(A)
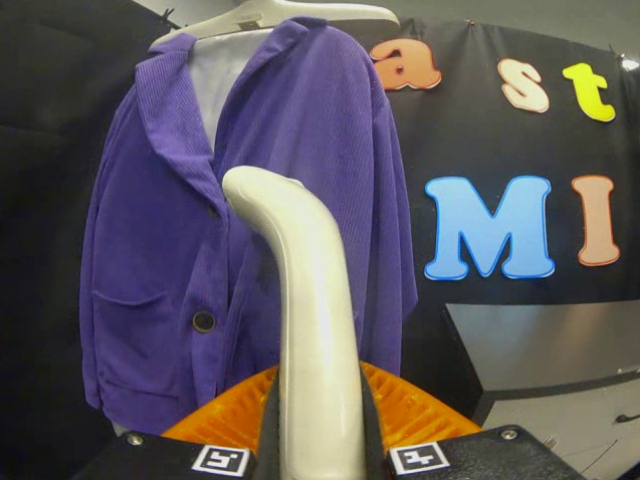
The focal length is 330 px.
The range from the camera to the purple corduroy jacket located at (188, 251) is 12 in.
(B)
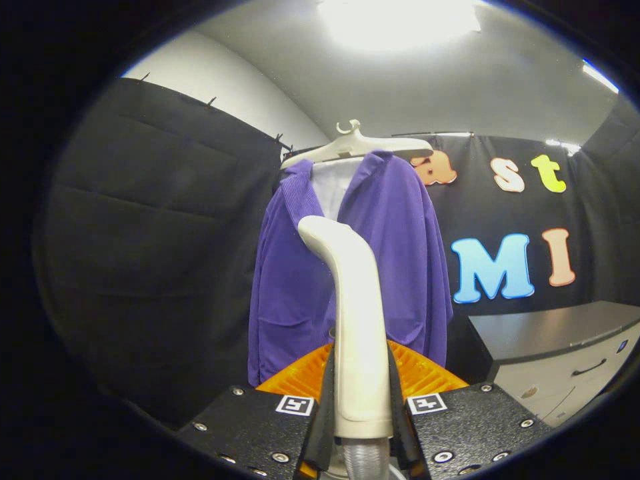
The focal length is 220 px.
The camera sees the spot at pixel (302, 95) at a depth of 76 in.
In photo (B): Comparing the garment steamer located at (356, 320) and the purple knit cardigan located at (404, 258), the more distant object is the purple knit cardigan.
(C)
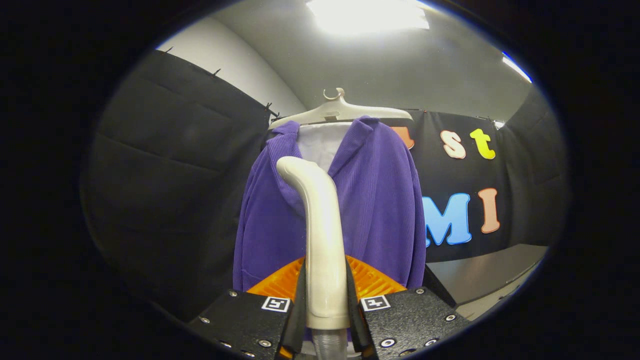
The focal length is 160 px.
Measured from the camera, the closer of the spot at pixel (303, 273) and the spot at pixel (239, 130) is the spot at pixel (303, 273).
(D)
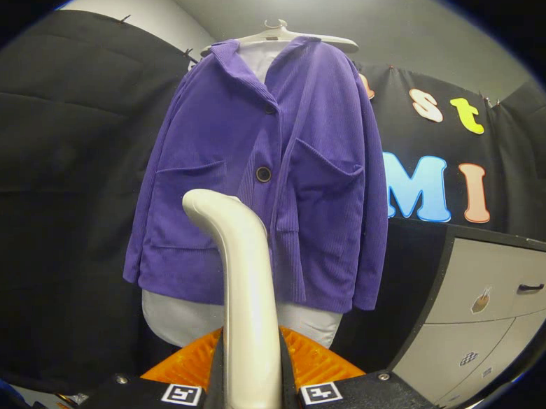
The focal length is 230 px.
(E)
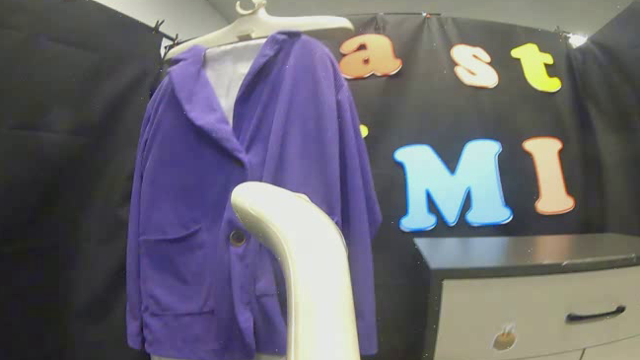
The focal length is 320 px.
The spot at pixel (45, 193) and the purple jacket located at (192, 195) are 24 in apart.
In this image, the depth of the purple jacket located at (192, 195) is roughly 18 in.
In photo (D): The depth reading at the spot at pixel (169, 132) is 14 in.
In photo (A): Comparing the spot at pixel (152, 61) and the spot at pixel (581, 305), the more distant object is the spot at pixel (581, 305).
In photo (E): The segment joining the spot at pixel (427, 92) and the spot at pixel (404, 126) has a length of 7 in.
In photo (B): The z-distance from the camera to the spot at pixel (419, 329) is 11 in.
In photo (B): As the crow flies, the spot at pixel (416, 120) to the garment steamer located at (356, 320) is 113 in.
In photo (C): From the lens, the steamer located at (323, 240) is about 5 in away.
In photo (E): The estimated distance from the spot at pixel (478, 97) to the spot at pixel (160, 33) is 54 in.
